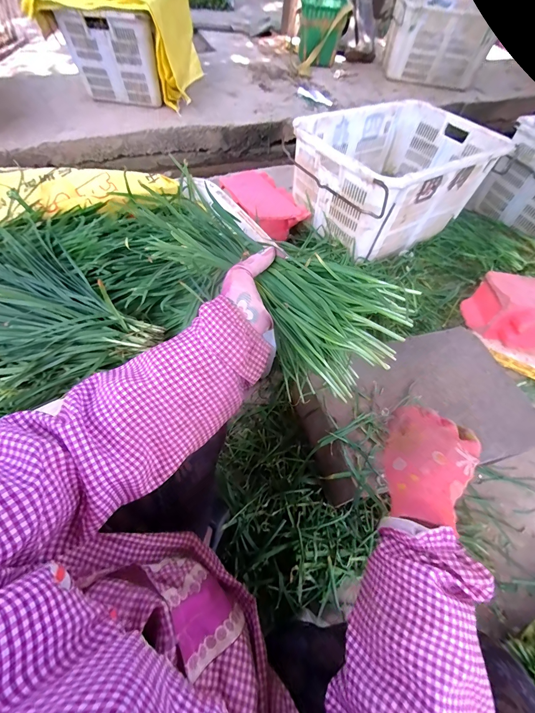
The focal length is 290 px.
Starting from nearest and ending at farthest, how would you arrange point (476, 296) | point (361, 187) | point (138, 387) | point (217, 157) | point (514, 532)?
1. point (138, 387)
2. point (514, 532)
3. point (361, 187)
4. point (476, 296)
5. point (217, 157)

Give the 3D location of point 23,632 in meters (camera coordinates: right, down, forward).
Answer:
(-0.140, 0.159, 0.168)

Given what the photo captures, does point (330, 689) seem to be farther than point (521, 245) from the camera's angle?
No

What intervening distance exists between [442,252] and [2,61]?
262.8 centimetres

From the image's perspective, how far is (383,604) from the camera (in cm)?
26.3

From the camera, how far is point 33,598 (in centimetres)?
18.1

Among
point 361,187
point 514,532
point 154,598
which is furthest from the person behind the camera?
point 361,187

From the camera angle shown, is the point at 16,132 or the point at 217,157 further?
the point at 217,157

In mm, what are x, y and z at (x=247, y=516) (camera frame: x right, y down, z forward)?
(-42, 337, 614)

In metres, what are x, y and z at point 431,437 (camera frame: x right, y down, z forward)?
(0.169, 0.083, 0.301)

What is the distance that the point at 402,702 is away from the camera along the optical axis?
0.224 metres

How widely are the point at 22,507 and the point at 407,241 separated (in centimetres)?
127.4

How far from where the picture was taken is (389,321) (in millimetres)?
934

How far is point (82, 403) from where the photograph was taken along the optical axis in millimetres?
302

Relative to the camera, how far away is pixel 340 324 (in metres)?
0.351

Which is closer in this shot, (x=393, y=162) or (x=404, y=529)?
(x=404, y=529)

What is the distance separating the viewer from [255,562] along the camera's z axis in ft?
1.932

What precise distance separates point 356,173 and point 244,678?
1016mm

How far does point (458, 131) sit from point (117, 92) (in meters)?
1.617

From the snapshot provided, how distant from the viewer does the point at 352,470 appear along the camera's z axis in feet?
1.684

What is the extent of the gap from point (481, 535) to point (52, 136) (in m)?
2.131

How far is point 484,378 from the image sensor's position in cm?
63.6

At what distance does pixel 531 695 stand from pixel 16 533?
17.54 inches
